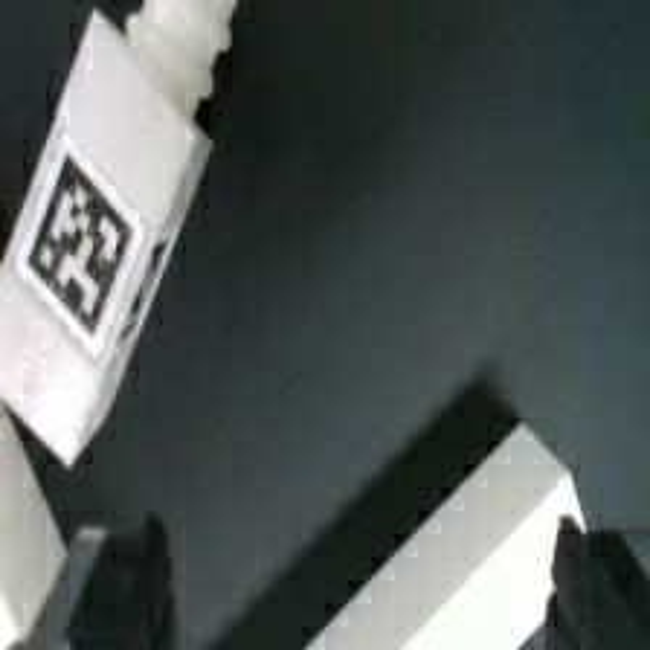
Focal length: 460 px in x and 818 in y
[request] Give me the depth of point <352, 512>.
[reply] 6.4 inches
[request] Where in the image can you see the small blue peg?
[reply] Not in frame
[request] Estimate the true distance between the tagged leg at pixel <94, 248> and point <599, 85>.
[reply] 6.4 inches
